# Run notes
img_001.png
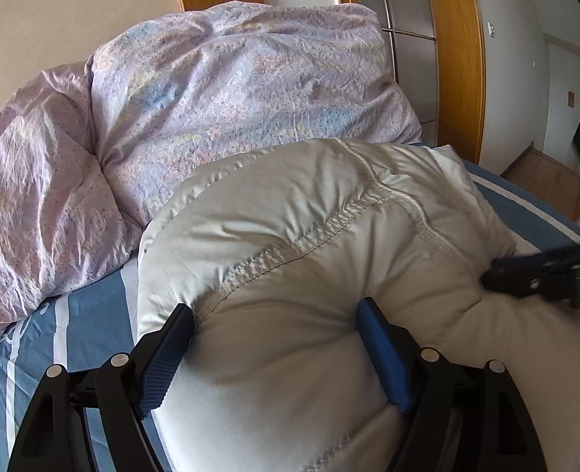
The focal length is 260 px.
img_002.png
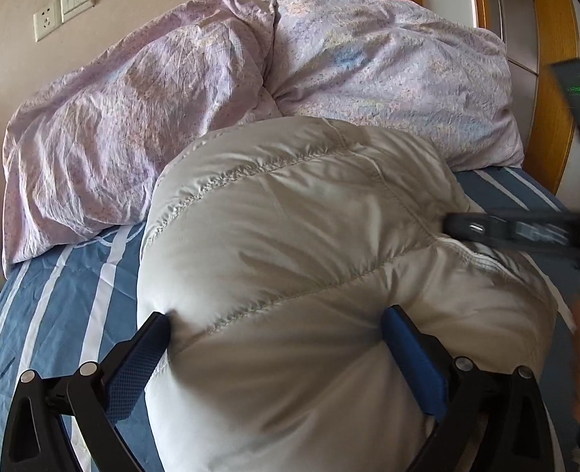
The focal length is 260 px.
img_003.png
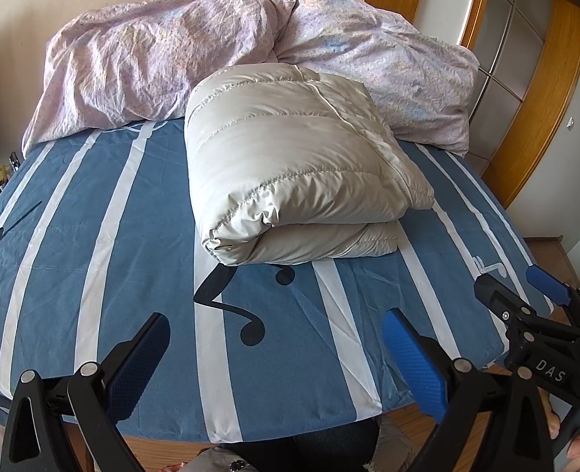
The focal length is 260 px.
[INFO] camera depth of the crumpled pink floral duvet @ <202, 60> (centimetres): 39
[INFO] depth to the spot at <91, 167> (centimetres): 33
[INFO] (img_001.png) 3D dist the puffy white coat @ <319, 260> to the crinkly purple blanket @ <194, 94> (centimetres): 31
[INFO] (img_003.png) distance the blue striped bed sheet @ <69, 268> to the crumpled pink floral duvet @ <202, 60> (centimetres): 42
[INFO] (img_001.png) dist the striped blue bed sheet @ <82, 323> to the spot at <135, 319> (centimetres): 9
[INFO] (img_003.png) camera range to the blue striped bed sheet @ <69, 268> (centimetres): 22
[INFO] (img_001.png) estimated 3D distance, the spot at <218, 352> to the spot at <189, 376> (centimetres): 2
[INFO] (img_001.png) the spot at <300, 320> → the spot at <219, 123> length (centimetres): 29
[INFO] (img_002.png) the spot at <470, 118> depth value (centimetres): 33
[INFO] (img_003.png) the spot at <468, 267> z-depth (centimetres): 34
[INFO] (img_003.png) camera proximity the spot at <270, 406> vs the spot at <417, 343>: spot at <417, 343>
